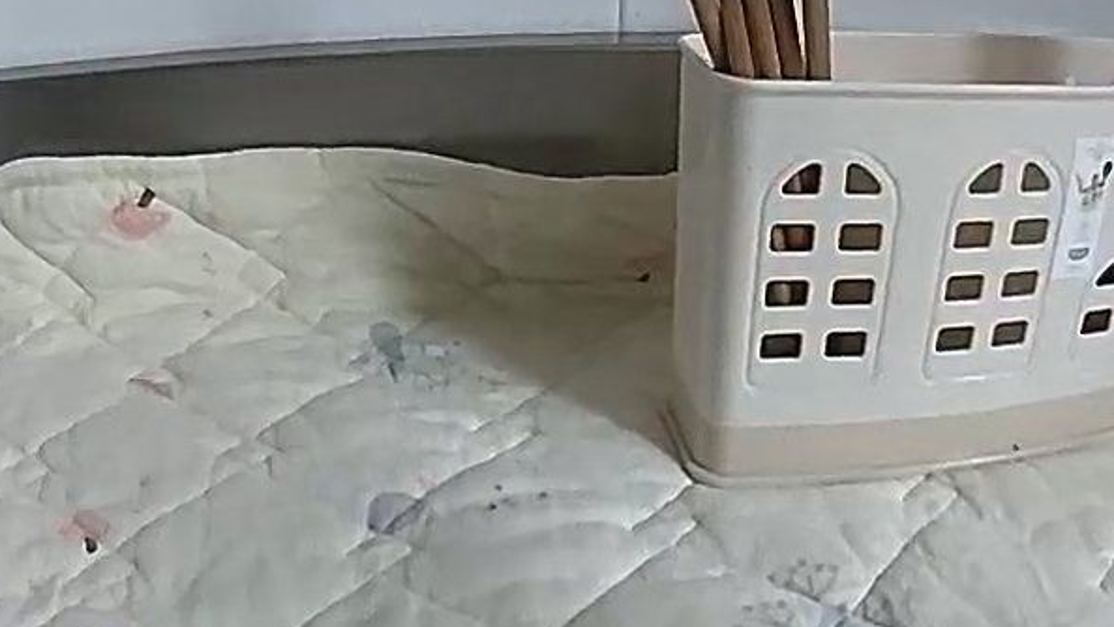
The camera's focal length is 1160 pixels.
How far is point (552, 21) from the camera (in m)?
0.509
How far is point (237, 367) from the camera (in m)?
0.456
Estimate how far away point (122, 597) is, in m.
0.327
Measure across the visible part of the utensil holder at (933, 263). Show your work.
Physical size ≈ 15.6 cm
Opposite edges: (937, 34), (937, 466)
Size in pixels = 466 - 34 = 432 px
